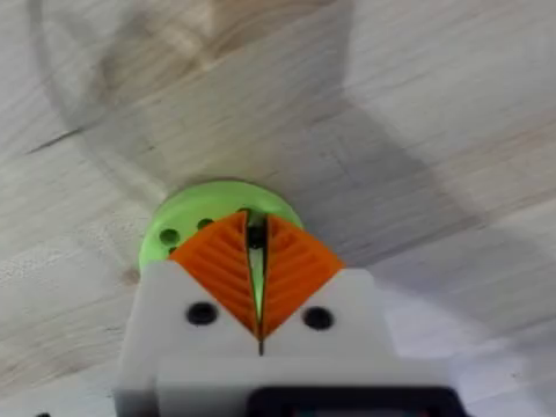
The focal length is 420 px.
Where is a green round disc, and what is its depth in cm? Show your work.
Position in the image: (212, 200)
Edge pixels: (146, 232), (281, 198)
Span in the image = sqrt((281 - 146)^2 + (232 - 198)^2) = 139 px
Actual span ≈ 6.8 cm
Distance = focal length * actual span / span in the image = 420 * 6.8 / 139 = 20.5 cm
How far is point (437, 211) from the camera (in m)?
0.23
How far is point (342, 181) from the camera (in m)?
0.22
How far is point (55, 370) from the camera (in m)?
0.28
